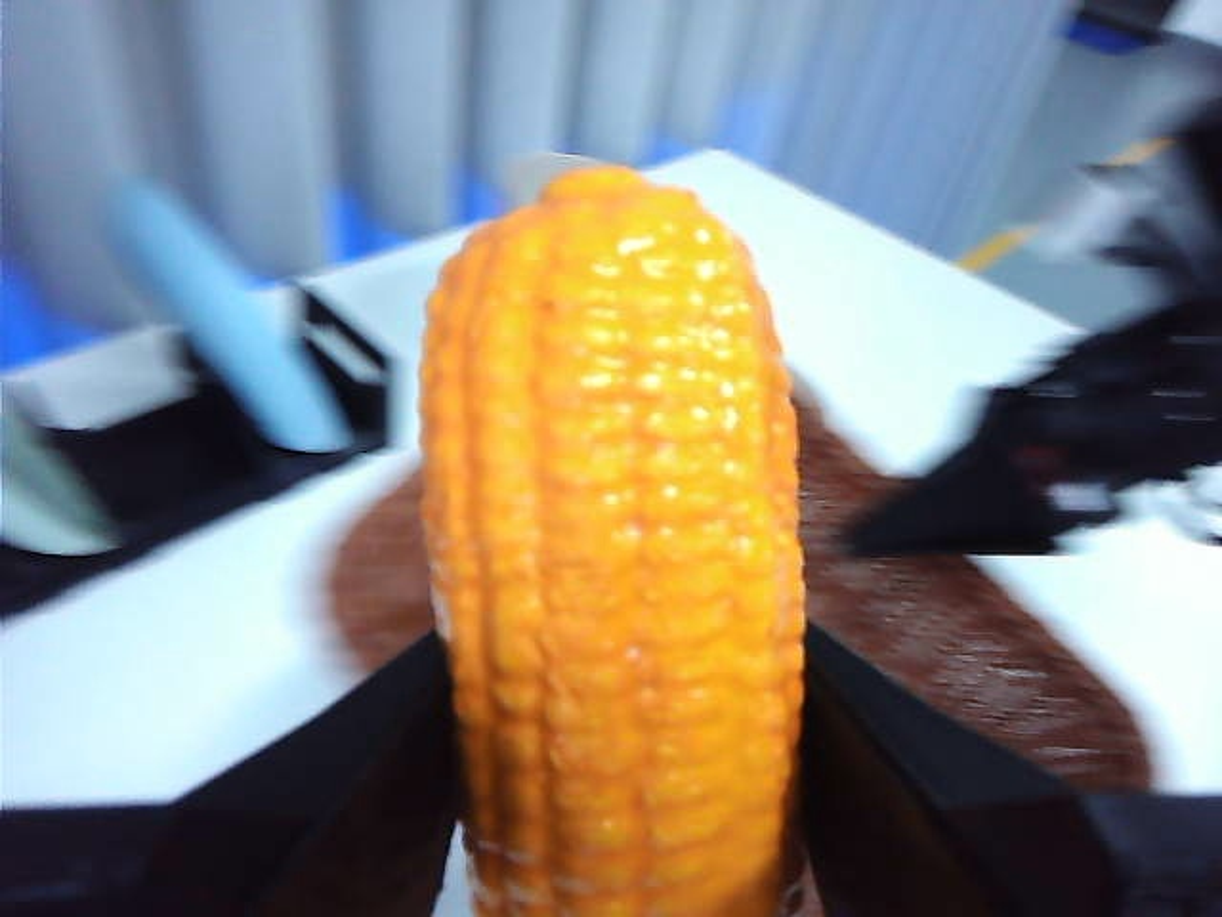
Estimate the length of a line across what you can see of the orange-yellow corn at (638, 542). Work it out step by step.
True size ≈ 4.4 cm
Edges: (429, 546), (801, 539)
Apparent size = √((801 - 429)² + (546 - 539)²) = 372 px
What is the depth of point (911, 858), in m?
0.083
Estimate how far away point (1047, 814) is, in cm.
6.3
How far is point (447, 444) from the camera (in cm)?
9.7
